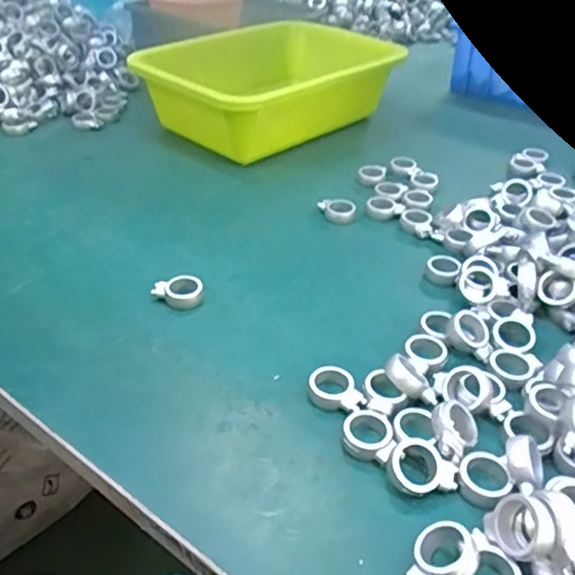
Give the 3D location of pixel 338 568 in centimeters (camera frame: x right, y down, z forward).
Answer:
(2.2, 12.2, 25.7)

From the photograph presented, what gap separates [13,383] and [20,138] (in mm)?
364

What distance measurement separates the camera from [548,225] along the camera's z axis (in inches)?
18.24

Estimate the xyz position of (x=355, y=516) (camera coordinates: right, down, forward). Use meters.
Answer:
(0.032, 0.108, 0.279)

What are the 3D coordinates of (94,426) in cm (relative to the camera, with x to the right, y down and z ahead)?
(-10.4, 7.5, 31.7)

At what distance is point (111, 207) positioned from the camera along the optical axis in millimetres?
512

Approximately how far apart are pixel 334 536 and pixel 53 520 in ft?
2.777

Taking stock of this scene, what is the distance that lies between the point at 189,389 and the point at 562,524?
0.198 meters

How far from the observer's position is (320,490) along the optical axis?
0.292 meters

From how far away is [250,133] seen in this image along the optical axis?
0.548 meters

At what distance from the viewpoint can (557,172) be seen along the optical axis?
58.2 cm

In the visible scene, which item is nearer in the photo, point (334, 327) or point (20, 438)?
point (334, 327)

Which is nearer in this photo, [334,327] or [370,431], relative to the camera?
[370,431]

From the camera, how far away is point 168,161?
585mm

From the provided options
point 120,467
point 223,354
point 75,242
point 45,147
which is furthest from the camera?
point 45,147

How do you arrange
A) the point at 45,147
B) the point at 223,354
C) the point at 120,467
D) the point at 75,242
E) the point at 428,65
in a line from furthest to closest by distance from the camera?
the point at 428,65, the point at 45,147, the point at 75,242, the point at 223,354, the point at 120,467

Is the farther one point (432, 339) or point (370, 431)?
point (432, 339)

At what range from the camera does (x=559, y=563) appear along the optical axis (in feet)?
0.818

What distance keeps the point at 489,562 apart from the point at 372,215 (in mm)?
303

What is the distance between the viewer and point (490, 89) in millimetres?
742

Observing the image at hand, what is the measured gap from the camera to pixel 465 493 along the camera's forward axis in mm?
288

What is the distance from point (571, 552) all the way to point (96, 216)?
16.18 inches

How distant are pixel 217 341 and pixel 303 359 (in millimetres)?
55
